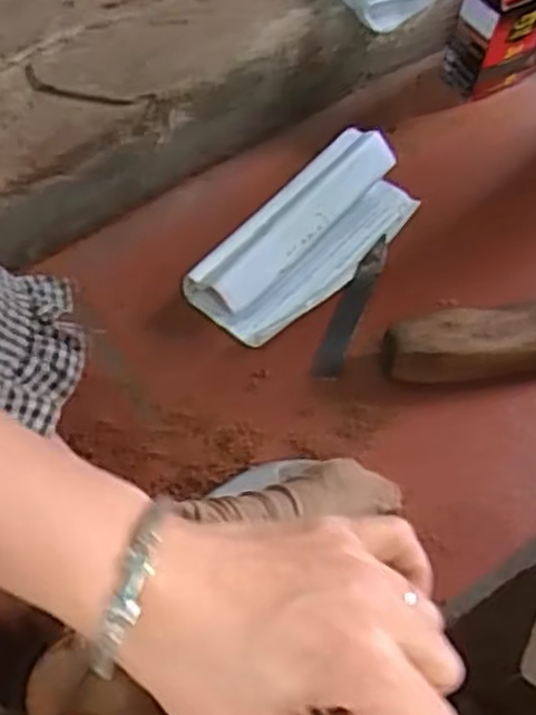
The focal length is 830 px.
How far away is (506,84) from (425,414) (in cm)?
39.5

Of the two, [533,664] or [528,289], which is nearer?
[533,664]

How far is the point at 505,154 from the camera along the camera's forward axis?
2.500 ft

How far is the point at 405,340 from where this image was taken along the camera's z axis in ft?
1.952

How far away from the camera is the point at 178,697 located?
10.54 inches

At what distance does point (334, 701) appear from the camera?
255 mm

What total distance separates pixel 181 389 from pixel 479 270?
0.276 m

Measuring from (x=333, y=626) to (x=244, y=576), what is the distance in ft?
0.104

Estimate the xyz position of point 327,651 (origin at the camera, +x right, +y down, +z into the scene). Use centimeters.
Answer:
(1.8, 8.8, 25.3)

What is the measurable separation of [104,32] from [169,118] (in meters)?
0.094

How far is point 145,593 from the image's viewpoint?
0.848 feet

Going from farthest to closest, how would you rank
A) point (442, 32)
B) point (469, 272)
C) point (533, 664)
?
1. point (442, 32)
2. point (469, 272)
3. point (533, 664)

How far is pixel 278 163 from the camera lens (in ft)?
2.427

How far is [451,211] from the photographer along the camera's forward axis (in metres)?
0.724

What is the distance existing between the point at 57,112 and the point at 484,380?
38.0 centimetres

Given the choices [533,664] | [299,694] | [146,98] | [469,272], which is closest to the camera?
[299,694]

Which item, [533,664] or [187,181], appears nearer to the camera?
[533,664]

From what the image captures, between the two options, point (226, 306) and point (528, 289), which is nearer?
point (226, 306)

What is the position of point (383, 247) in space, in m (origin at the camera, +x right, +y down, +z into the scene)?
(0.098, -0.093, 0.697)

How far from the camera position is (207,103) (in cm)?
66.7

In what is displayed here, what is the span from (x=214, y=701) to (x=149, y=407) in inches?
13.54

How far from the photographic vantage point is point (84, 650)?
1.096 ft

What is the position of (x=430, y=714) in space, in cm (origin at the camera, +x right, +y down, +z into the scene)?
(5.0, 11.0, 26.1)
